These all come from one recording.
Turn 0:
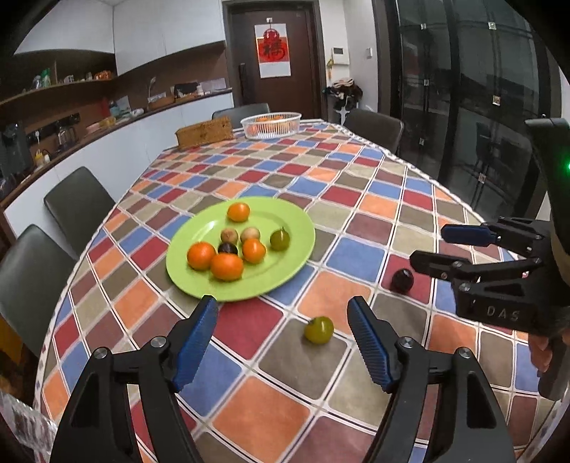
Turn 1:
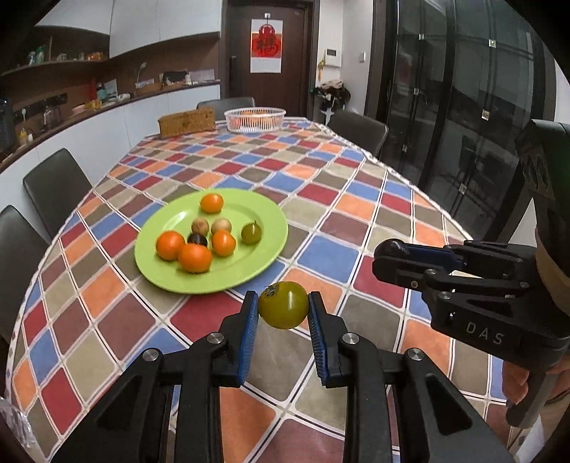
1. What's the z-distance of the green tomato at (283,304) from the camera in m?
0.107 metres.
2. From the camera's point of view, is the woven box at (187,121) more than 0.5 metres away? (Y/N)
Y.
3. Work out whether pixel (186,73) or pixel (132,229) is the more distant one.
Pixel (186,73).
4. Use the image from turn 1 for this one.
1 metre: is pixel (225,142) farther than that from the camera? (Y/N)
N.
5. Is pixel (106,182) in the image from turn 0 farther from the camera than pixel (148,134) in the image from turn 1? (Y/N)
N.
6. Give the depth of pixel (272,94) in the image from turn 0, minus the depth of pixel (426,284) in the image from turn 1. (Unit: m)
1.867 metres.
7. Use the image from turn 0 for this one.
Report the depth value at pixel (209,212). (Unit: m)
0.370 metres.
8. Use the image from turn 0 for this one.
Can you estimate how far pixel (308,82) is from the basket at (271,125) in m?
1.750 metres.
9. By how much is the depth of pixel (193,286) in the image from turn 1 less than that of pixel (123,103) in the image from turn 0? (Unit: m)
1.210 metres.
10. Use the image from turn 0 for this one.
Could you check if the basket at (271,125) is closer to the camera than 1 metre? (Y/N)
Y.
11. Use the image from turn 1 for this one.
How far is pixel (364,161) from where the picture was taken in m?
0.588 metres.
